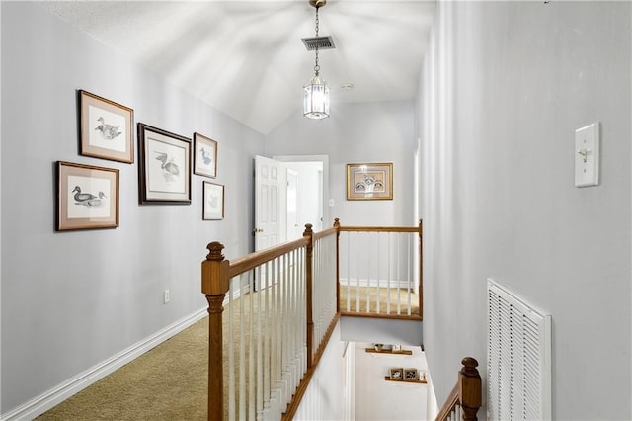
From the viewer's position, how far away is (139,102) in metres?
2.95

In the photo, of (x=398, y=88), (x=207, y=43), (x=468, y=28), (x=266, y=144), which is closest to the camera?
(x=468, y=28)

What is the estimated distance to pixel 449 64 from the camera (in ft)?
7.63

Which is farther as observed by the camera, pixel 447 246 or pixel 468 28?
pixel 447 246

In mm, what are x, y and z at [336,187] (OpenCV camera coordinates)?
(301, -345, 5465)

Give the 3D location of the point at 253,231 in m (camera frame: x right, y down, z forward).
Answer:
(-0.88, 0.30, 5.18)

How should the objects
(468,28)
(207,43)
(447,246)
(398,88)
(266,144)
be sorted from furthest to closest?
(266,144), (398,88), (207,43), (447,246), (468,28)

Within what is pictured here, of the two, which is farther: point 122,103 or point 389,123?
point 389,123

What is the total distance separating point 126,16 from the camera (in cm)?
247

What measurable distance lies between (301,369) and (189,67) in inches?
107

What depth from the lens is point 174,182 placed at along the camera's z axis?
11.2ft

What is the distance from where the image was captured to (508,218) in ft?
4.22

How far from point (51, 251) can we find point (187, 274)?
154cm

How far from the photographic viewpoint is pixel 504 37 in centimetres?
129

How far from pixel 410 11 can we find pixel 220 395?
10.1 ft

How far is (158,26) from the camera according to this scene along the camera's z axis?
270 cm

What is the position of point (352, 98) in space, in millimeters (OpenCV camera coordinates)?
(512, -1592, 5219)

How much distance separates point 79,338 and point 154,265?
86 cm

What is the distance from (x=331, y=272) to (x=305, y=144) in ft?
7.61

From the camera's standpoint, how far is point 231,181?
461 centimetres

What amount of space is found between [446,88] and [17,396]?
3.08 m

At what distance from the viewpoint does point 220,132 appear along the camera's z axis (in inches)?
171

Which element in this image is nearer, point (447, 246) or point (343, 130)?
point (447, 246)
